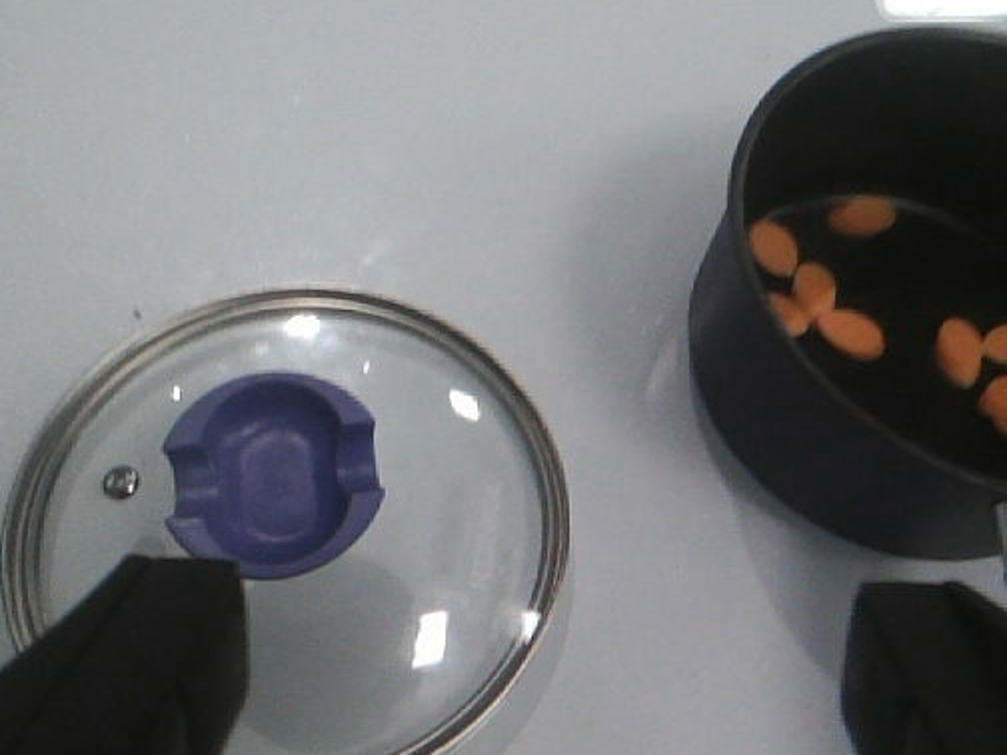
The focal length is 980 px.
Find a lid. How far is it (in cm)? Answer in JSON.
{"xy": [242, 434], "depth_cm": 27.9}
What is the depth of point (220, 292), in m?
0.352
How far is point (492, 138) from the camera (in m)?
0.396
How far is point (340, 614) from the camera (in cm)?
30.9
